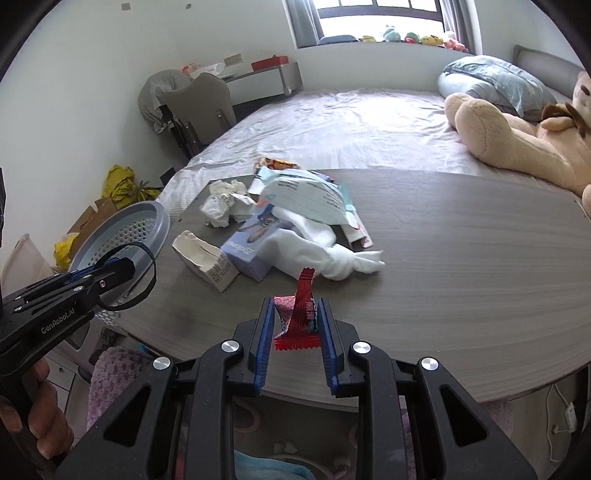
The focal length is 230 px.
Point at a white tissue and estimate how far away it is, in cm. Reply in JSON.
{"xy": [286, 250], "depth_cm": 18.3}
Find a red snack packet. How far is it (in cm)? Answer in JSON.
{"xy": [296, 310], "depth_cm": 11.0}
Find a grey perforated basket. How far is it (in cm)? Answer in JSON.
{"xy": [144, 222], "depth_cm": 41.2}
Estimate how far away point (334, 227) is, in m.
0.25
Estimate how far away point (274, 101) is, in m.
1.33
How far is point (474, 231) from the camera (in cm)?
19.8
